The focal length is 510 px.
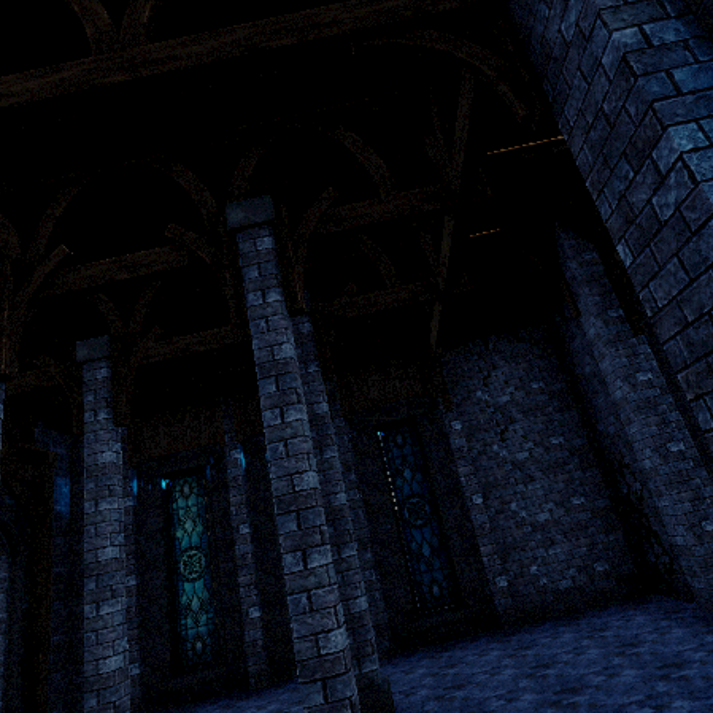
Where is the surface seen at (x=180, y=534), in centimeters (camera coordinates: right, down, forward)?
(-469, 473, 1395)

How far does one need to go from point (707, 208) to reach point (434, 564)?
12.1m

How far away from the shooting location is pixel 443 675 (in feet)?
31.4

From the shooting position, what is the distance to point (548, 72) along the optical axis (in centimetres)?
387

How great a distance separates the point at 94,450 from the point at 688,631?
35.4 feet

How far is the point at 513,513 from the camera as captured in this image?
12.9 meters

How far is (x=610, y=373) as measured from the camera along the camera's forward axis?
10934mm

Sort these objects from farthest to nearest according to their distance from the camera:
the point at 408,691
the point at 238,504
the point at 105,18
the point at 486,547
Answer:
the point at 238,504 → the point at 486,547 → the point at 408,691 → the point at 105,18

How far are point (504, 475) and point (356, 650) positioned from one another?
664 cm

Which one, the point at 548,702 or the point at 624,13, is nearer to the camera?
the point at 624,13

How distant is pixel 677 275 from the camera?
2943 millimetres

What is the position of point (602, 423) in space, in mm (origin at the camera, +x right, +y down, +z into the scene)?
(6164, 1638, 12606)

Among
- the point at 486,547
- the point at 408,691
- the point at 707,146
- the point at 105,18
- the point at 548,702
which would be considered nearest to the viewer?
the point at 707,146

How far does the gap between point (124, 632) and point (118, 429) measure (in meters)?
3.45

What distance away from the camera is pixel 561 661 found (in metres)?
8.70

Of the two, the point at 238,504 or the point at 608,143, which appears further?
the point at 238,504

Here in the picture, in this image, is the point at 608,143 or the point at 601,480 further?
the point at 601,480

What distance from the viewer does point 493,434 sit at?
1359 centimetres

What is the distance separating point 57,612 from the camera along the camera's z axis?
12731 mm

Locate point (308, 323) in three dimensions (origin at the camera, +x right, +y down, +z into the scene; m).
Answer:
(-0.91, -0.67, 9.91)

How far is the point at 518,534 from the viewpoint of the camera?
12734mm

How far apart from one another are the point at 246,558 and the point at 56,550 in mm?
4756

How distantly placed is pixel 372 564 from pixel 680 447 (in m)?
7.42
